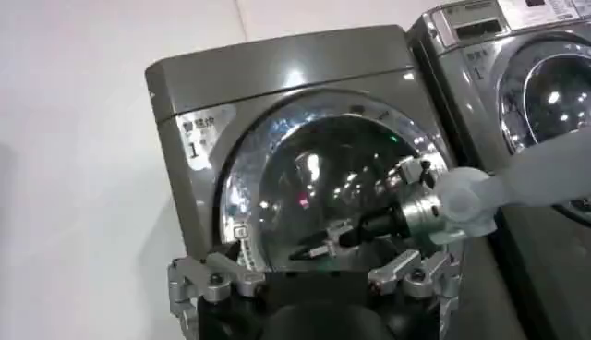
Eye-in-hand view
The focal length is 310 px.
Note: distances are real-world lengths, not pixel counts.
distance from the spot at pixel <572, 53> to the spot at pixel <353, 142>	73 cm
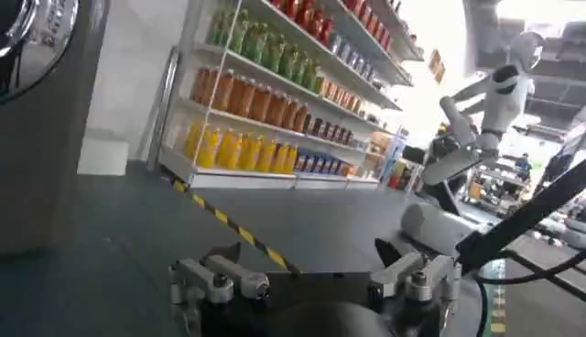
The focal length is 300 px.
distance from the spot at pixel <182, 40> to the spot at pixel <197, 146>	64 cm
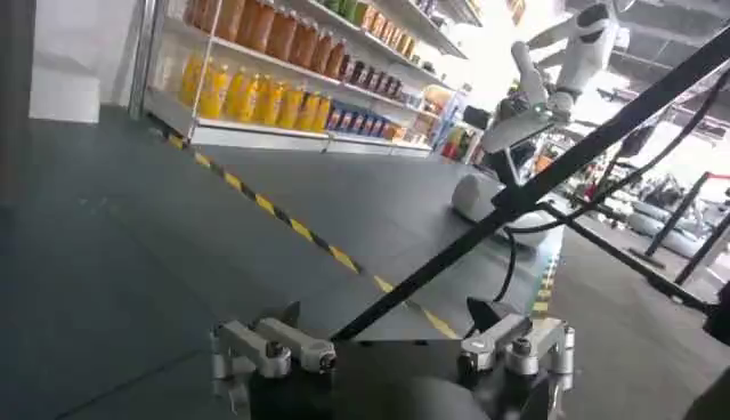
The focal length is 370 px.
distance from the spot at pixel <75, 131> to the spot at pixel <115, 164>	27 cm
